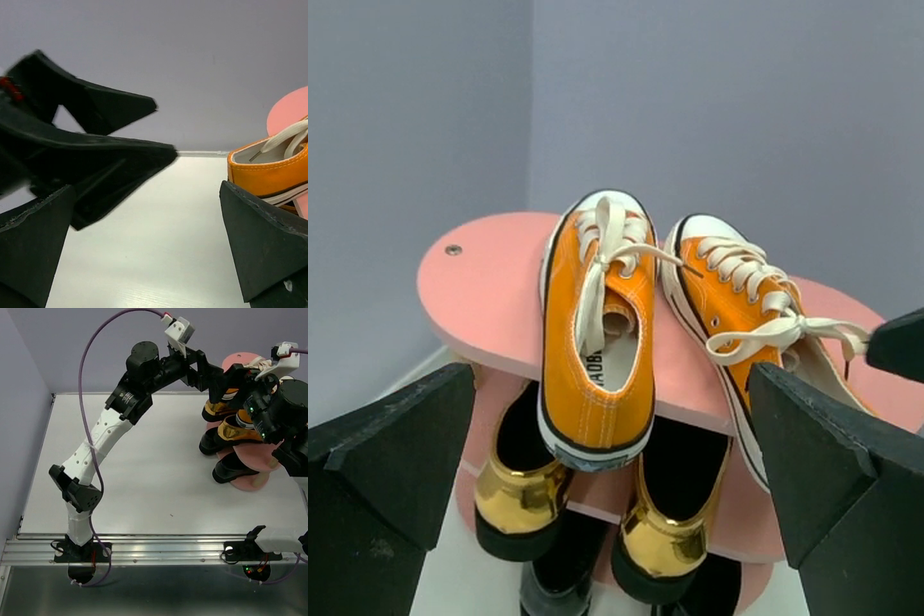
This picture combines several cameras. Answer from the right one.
How far back from the lens is the orange sneakers at (593,326)?
1. 11 cm
2. 28 cm
3. 7 cm
4. 18 cm
=> 2. 28 cm
Which way should the end effector shift to line up with the gold loafers at (518,495), left or right?
1. left
2. right
=> 1. left
Which direction, left or right, aligns the end effector with the top board at (473,275)?
1. left
2. right
=> 1. left
Does the orange sneakers at (593,326) lie left or right of the jaws?
1. left
2. right
=> 1. left
From this vantage point, how far off is the top board at (473,275)?
1. 17 cm
2. 38 cm
=> 2. 38 cm
How far ahead, along the approach direction, is the gold loafers at (518,495) from the gripper fingers? Give it in cm. Round it.
=> 4 cm
